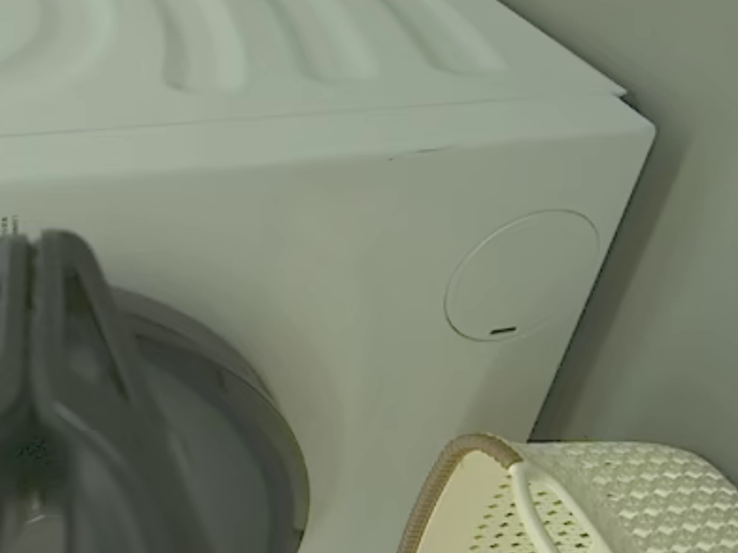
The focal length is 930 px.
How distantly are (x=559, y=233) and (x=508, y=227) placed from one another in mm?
41

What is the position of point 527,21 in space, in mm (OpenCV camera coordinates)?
(125, -212, 837)

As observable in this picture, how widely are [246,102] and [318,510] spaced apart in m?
0.343

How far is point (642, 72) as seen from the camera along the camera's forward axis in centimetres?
73.6

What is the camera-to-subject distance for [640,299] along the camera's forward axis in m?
0.754

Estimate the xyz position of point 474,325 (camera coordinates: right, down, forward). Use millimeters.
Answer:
(69, 33, 721)

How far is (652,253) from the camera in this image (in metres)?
0.741

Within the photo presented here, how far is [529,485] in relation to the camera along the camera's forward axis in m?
0.660

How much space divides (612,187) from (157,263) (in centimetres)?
30.9

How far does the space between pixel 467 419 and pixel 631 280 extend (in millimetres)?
155

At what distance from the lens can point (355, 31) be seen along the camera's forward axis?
744 millimetres

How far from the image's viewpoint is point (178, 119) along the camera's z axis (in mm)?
605

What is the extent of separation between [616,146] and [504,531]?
0.295m

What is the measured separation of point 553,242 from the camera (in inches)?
27.59

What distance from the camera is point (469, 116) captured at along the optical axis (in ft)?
2.179

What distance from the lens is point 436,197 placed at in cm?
63.5

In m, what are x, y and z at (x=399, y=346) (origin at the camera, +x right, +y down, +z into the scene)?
(0.018, 0.048, 0.703)

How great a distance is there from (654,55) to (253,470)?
39.6 cm
